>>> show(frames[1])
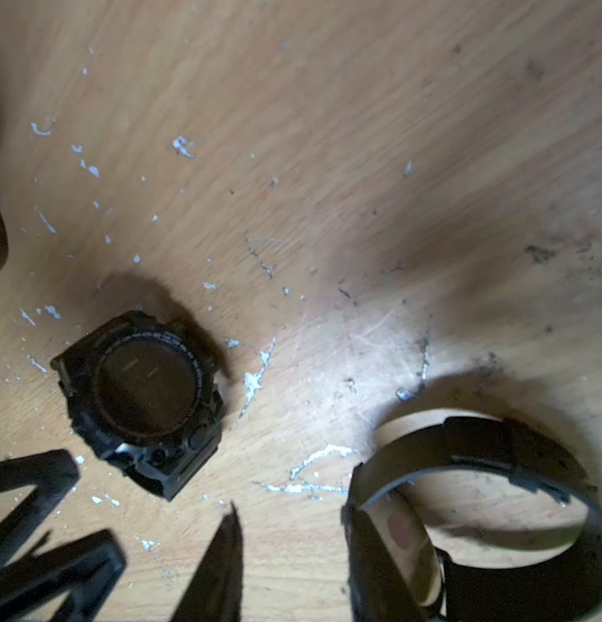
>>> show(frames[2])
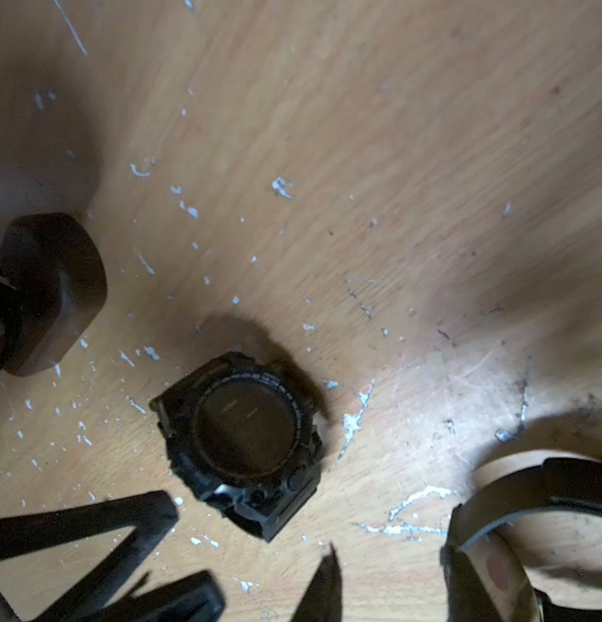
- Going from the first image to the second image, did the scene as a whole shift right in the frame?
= yes
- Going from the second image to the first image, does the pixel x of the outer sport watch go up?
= no
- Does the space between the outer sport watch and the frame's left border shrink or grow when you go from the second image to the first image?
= shrink
